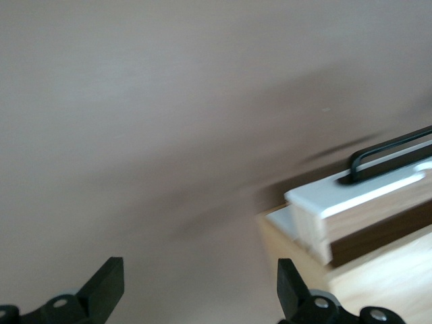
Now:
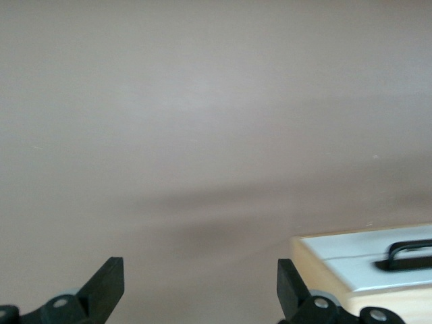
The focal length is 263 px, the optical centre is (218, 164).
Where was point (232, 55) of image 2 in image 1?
[146, 23]
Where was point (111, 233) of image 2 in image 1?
[58, 269]
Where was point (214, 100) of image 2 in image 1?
[138, 85]
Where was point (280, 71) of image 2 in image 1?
[209, 33]
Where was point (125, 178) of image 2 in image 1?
[55, 203]
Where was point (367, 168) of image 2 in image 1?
[325, 123]
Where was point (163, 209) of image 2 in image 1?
[114, 225]
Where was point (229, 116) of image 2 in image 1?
[162, 100]
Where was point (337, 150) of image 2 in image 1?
[291, 110]
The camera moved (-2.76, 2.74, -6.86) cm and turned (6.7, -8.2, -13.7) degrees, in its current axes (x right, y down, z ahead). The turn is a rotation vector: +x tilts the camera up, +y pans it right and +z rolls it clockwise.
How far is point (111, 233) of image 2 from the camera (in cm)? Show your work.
Match in image 1: (58, 269)
Lens distortion: small
Without the rotation = (58, 269) rotated by (-6.7, 8.2, 13.7) degrees = (77, 260)
Disparity in x = 77 - 111 = -34 px
Pixels from centre = 77 - 218 = -141 px
Depth = (focal length * move right - pixels from centre * move ahead) / disparity = (263 * (-2.76) - (-141) * (-6.86)) / (-34) = (-725.88 - 967.26) / (-34) = -1693.14 / (-34) = 49.8 cm
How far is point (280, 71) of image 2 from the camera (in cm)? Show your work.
Match in image 1: (209, 33)
Lens distortion: small
Without the rotation = (209, 33) rotated by (-6.7, 8.2, 13.7) degrees = (273, 74)
Disparity in x = 273 - 280 = -7 px, too small to triangulate
Depth by eye ≈ 47.9 cm
